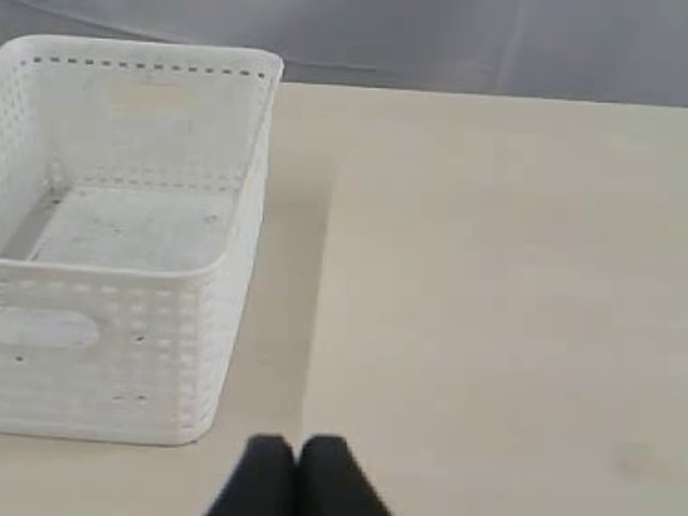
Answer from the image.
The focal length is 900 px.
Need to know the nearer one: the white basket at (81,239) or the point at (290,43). the white basket at (81,239)
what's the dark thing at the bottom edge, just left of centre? It's the pair of black gripper fingertips.
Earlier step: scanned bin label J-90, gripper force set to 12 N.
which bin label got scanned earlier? The scanned bin label was J-90.
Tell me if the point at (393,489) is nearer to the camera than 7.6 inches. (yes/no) no
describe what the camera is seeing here An empty white plastic basket with perforated sides stands at the left of a pale tabletop, with black gripper tips at the bottom edge and a grey surface behind.
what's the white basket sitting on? The white basket is sitting on a light-coloured tabletop.
